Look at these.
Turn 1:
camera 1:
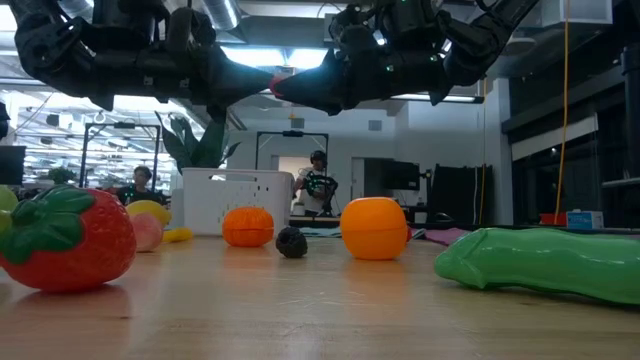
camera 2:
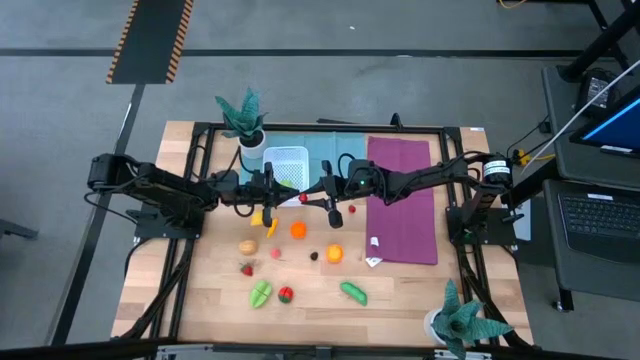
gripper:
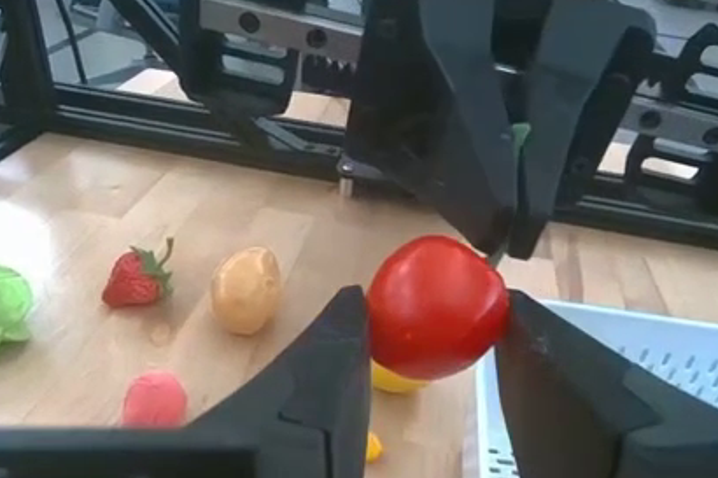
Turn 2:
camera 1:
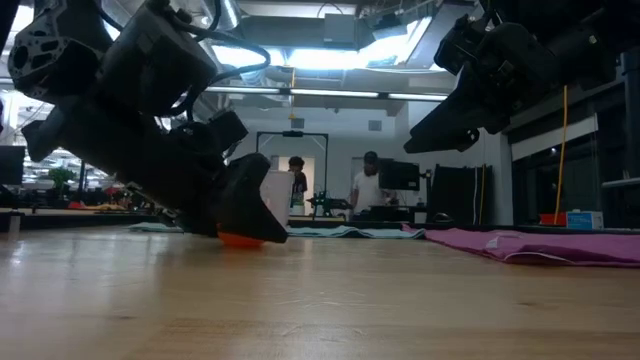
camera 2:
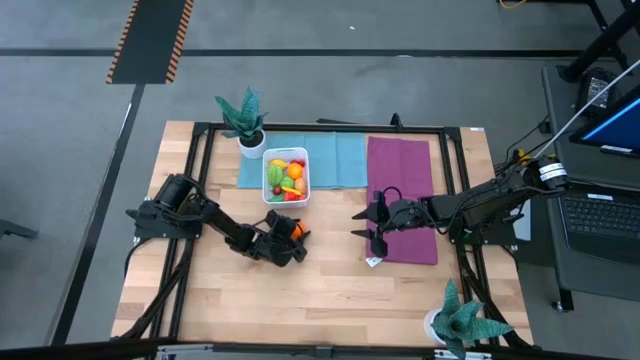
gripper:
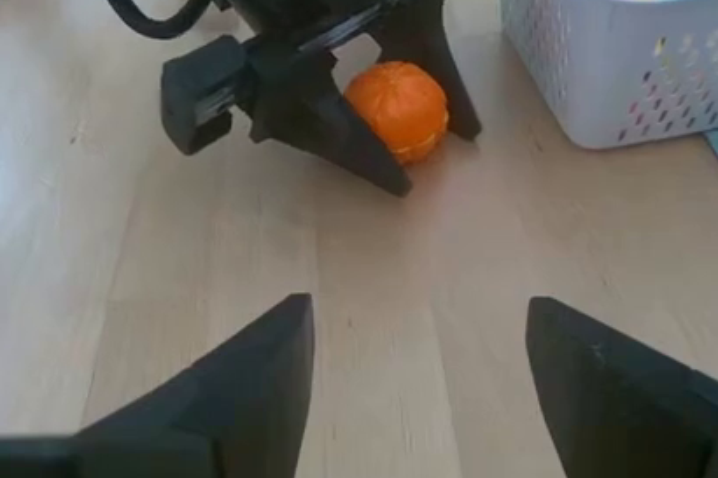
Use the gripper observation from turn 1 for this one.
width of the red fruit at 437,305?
2.4 cm

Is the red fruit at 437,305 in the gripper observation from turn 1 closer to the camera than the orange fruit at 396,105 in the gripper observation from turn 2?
Yes

